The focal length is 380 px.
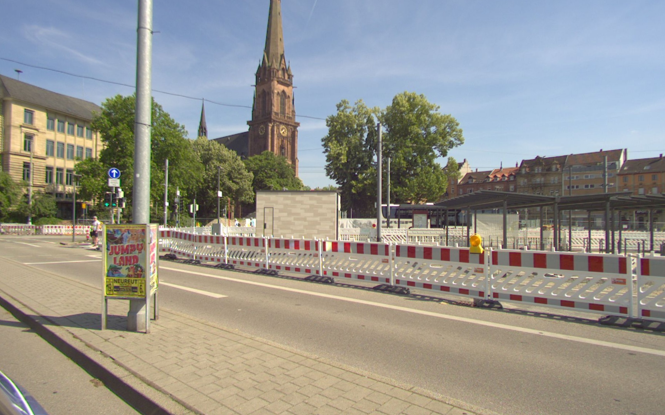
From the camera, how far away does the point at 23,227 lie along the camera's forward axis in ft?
152

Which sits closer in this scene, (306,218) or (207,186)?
(306,218)

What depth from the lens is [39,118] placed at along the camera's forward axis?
61.4 m

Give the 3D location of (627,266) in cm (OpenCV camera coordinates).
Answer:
(454, 88, 597)

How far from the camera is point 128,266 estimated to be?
511 inches

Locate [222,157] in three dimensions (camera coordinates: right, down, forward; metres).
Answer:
(-19.33, -8.47, 67.04)

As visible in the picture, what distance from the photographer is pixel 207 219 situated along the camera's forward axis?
70771 millimetres

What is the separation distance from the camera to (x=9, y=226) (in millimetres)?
46486

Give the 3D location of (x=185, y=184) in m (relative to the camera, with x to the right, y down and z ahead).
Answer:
(-22.99, -3.54, 59.76)

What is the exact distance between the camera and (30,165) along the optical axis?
60035 mm

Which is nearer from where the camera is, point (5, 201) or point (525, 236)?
point (525, 236)

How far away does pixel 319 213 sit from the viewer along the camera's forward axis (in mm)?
17255

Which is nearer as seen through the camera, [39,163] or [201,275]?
[201,275]

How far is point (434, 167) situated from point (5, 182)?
59.4m

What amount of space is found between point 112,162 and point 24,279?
55.1m

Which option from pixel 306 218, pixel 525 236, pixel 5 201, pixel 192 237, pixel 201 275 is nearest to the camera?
pixel 201 275

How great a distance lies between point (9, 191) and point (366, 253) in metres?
61.9

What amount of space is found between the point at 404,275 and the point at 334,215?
669 cm

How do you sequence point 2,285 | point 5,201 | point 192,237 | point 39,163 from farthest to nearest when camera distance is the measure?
point 39,163
point 5,201
point 192,237
point 2,285

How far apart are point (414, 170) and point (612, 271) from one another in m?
54.1

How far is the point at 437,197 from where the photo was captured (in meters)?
54.1

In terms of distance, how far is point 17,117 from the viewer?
5811 centimetres

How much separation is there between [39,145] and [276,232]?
209ft
